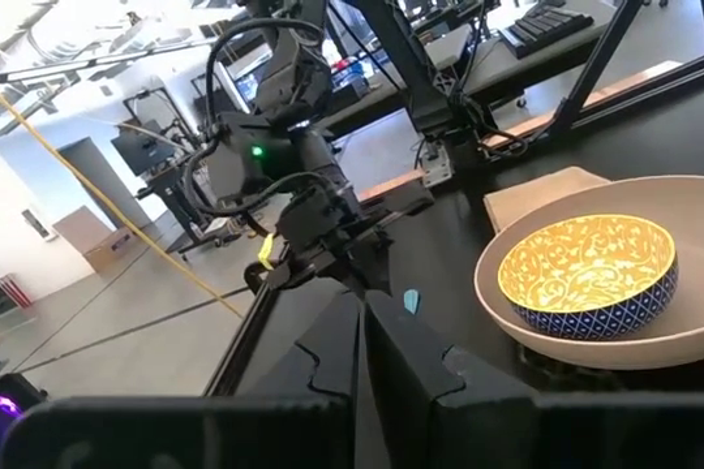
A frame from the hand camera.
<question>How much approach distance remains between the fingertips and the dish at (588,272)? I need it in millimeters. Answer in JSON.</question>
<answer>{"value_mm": 231}</answer>
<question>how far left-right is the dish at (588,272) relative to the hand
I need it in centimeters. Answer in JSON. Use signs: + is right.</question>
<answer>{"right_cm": 21.5}</answer>
